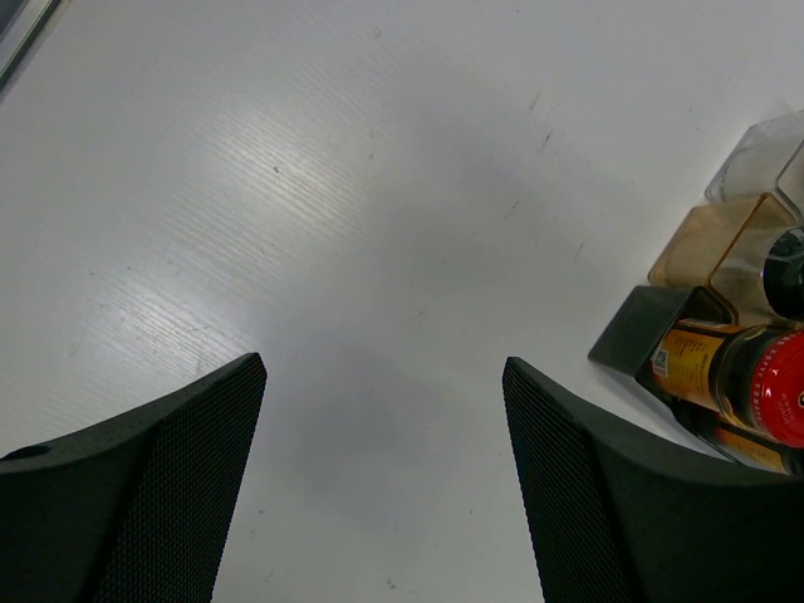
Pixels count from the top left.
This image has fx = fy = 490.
- In this wrist-cam shot, is the bottle at [741, 373] on the left or the right side of the fingers?
- Right
- What is the projected distance from the fingertips to the bottle at [741, 373] along the approach direction, in cm? No need to be exact.
- 7 centimetres
